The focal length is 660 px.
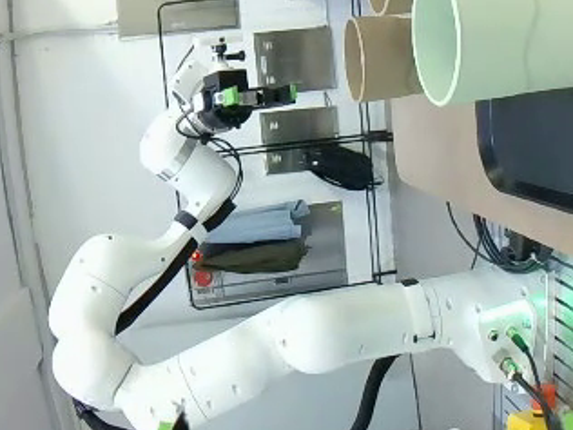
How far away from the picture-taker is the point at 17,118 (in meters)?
4.063

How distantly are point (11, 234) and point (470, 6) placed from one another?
4.041m

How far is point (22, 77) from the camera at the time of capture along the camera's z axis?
4.069 m

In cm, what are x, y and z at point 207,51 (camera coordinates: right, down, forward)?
(-13.2, -26.6, 105.1)

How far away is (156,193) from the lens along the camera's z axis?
4.207 m

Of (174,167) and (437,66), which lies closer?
(437,66)

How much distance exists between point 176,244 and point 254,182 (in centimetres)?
319.1

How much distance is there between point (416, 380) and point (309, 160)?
1723 millimetres

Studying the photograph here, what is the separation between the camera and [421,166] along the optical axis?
979mm

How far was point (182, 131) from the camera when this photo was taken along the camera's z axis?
3.480 ft

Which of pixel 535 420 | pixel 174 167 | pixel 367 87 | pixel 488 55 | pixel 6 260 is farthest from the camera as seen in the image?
pixel 6 260

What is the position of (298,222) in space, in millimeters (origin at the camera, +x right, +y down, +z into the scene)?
(73, 46, 4183)

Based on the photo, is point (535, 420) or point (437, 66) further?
point (535, 420)

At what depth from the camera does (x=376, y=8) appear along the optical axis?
523 mm

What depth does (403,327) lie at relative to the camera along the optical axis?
3.007 ft

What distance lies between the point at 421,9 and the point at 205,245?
3743 mm

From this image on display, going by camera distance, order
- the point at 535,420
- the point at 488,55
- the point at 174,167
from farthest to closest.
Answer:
the point at 174,167 → the point at 535,420 → the point at 488,55

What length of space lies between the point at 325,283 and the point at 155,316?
3.815 feet

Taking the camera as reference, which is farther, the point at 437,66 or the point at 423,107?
the point at 423,107

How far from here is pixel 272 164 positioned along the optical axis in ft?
13.937

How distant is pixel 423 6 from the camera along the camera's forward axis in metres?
0.412

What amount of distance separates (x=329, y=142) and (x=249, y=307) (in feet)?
3.939

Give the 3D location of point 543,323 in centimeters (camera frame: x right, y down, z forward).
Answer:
(36.6, 15.6, 88.5)
